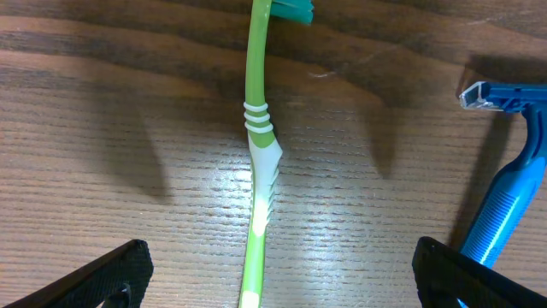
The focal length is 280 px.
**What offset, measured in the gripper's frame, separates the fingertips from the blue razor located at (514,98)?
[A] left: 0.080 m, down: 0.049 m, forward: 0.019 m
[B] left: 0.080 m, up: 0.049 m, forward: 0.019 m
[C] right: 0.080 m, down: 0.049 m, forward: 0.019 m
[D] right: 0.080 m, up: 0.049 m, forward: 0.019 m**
D

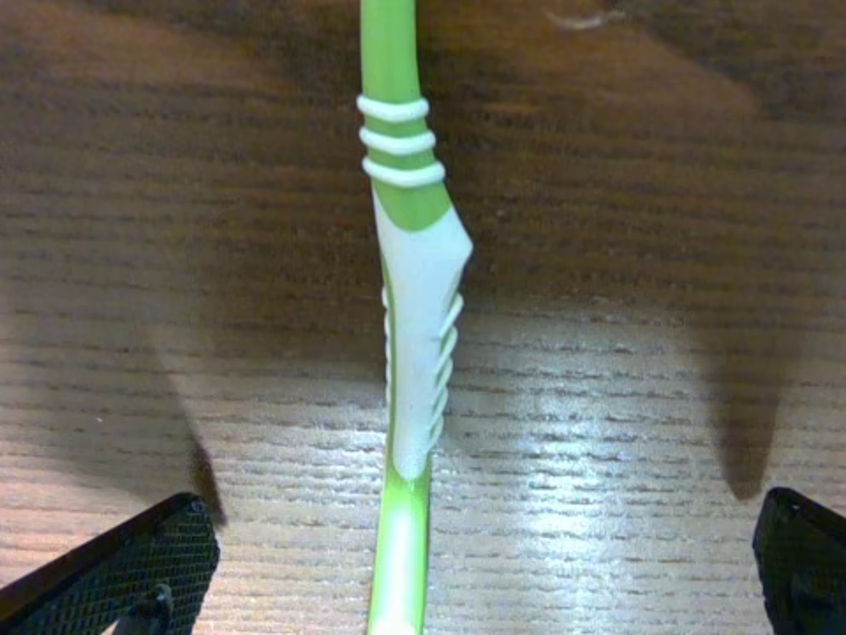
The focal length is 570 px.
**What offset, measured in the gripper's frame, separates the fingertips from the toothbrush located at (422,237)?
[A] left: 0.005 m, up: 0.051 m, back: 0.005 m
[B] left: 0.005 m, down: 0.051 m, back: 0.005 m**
A

